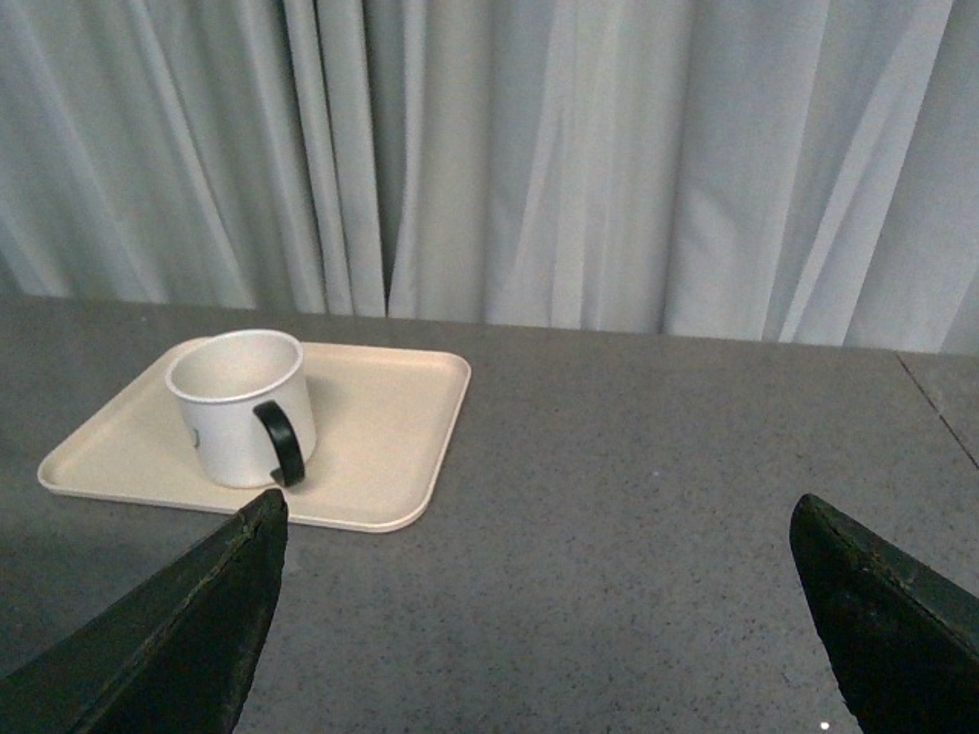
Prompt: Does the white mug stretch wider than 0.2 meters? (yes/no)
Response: No.

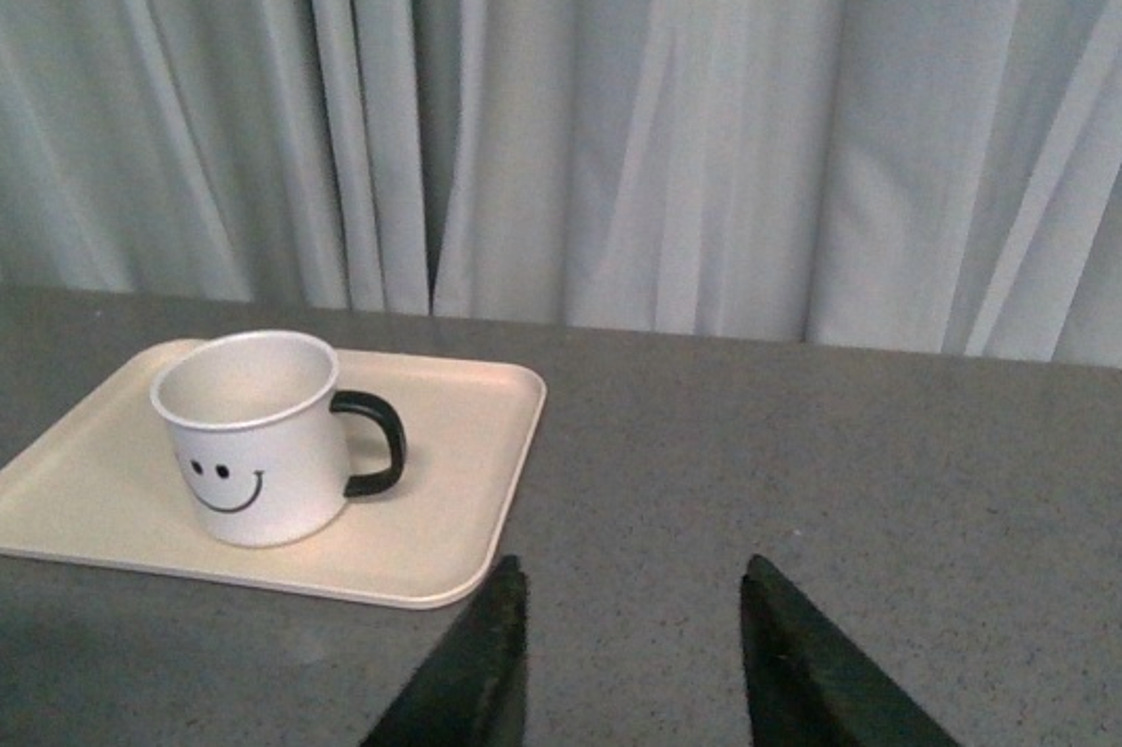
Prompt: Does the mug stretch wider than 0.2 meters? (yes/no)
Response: No.

